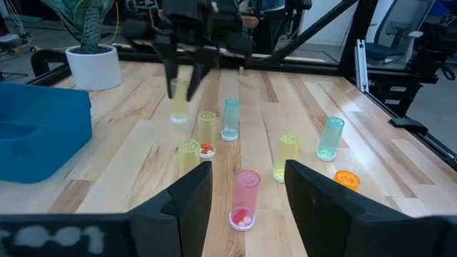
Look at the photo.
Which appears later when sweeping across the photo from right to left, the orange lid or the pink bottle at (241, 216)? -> The pink bottle
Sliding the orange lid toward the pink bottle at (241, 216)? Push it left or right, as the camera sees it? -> Left
